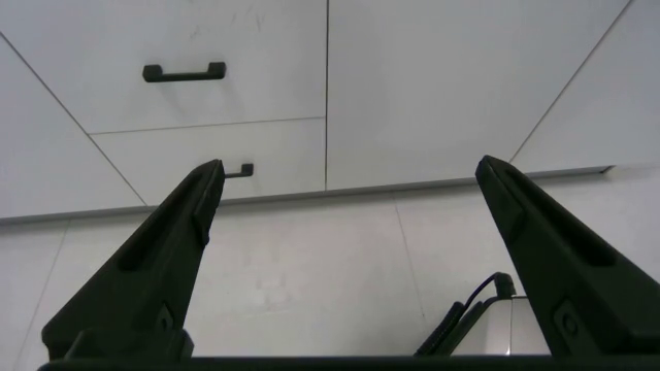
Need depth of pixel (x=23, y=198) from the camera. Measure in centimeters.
62.3

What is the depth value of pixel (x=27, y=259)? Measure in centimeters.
73.9

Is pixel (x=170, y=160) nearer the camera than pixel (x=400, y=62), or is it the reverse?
pixel (x=400, y=62)

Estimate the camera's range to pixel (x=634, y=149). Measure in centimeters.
73.2

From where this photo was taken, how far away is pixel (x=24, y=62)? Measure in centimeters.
42.3

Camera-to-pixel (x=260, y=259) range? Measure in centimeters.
74.2

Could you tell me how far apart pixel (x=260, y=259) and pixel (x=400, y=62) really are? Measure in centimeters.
49.4

